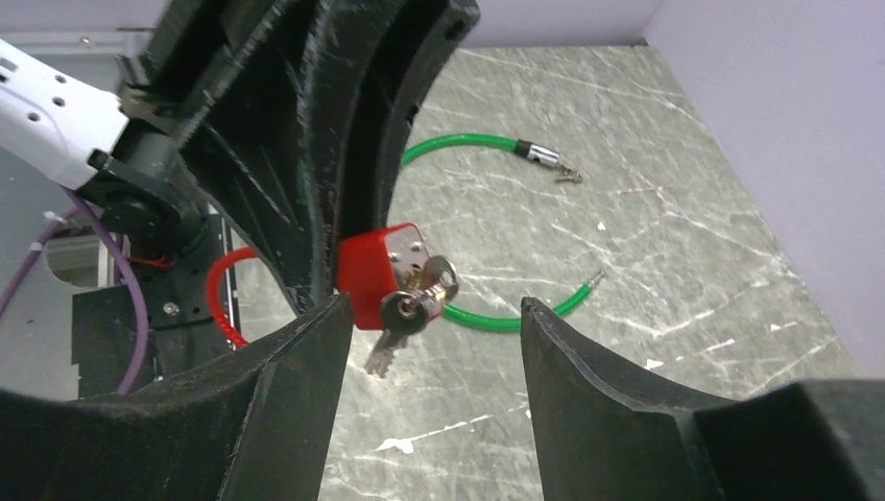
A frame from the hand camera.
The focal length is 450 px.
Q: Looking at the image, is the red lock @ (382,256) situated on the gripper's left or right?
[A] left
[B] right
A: [A] left
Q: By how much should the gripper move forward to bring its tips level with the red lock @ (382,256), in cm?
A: 0.6 cm.
